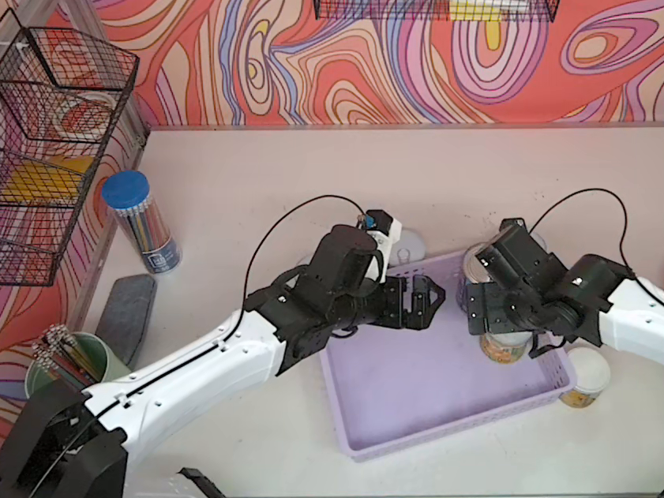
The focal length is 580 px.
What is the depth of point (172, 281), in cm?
101.2
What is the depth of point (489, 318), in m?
0.74
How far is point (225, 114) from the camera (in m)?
1.24
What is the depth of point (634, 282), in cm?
56.4
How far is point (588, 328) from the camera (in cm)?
57.3
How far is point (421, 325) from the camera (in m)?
0.71
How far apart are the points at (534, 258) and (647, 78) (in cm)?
71.5
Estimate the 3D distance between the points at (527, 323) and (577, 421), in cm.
27.3
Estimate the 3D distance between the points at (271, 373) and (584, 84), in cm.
89.5
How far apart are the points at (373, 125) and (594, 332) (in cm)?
78.3
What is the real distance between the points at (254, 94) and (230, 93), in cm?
4.8
